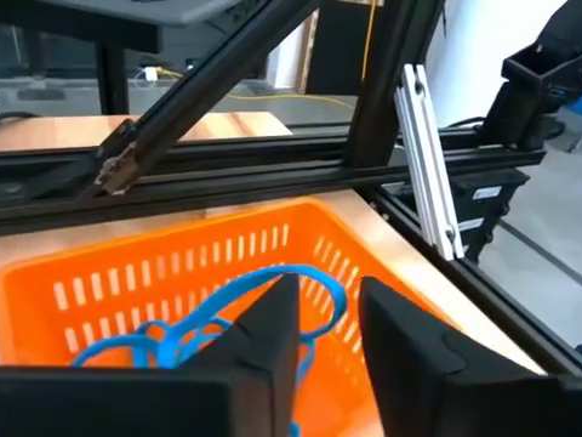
Find the distance between the surface at (520, 138) and the camera.
Answer:
0.402 metres
Work out how far the surface at (117, 315) is from the camera's viewpoint.
Answer:
0.182 metres
Is the surface at (365, 279) more distant from the camera than 0.05 metres?
Answer:
yep
What distance is the surface at (332, 157) from the camera at?
Answer:
0.338 metres
Is the surface at (427, 134) nearer to the camera than the surface at (475, 334), or the other way round?
Answer:
the surface at (475, 334)
